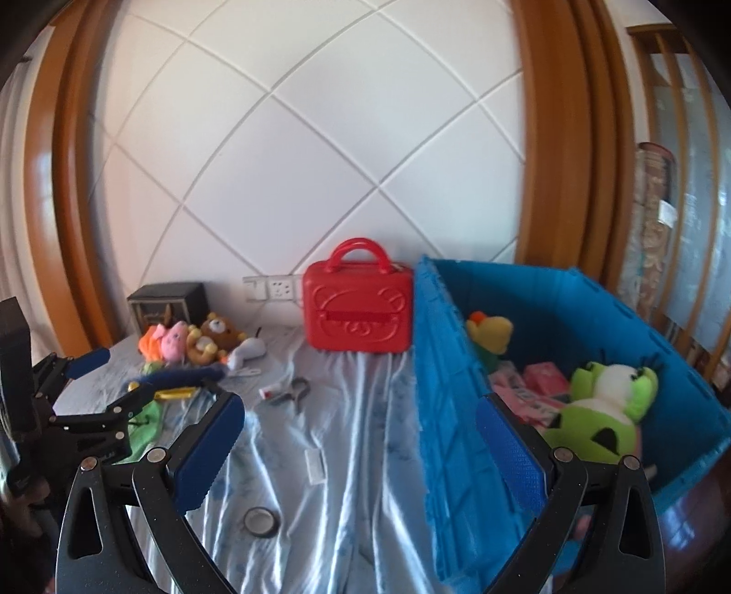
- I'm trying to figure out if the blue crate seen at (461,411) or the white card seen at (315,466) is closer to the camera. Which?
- The blue crate
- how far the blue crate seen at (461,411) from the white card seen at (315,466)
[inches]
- 13.3 in
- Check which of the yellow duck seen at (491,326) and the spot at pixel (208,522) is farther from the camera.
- The yellow duck seen at (491,326)
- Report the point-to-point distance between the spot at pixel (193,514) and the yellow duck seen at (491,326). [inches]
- 26.8 in
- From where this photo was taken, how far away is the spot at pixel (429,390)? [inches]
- 14.4 in
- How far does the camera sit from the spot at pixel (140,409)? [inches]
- 6.4 in
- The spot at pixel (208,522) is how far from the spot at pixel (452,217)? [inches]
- 36.5 in
